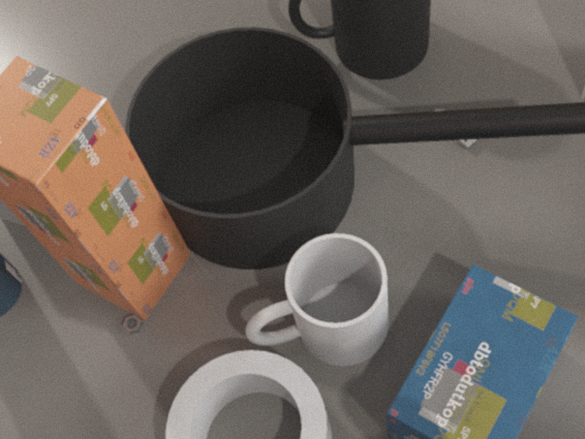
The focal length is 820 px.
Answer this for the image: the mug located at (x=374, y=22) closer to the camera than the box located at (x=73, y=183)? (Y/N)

N.

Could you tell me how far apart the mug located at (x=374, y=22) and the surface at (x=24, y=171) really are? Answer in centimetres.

32.3 centimeters.

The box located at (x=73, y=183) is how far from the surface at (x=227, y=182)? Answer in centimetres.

21.9 centimeters.

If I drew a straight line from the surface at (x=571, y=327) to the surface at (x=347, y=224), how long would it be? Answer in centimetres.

20.5 centimeters.

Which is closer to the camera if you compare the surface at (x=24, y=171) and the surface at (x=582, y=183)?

The surface at (x=24, y=171).

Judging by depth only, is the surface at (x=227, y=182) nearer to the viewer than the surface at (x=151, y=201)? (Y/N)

N.

